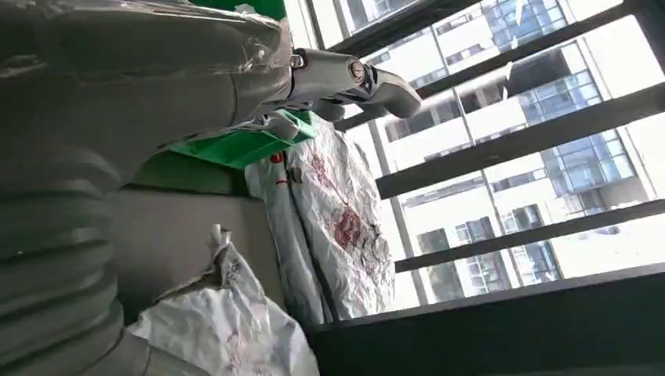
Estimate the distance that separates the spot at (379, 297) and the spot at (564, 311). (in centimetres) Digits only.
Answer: 25.0
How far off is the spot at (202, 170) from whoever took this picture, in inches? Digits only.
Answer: 12.2
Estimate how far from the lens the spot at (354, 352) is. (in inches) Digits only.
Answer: 10.6
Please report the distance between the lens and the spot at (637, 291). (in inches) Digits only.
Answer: 7.8
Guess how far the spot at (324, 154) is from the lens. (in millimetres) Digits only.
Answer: 456
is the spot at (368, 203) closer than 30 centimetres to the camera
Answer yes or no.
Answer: No.
